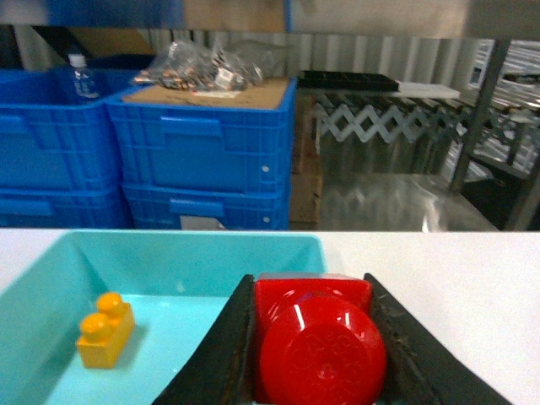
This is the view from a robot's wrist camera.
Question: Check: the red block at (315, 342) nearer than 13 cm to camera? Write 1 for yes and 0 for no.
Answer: 1

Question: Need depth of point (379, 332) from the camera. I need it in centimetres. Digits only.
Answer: 7.8

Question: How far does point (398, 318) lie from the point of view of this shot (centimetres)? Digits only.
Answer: 7.6

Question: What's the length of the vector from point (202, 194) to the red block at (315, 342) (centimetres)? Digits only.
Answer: 59.7

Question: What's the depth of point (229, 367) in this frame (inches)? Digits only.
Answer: 2.5

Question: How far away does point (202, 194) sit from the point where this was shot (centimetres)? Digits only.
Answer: 64.6

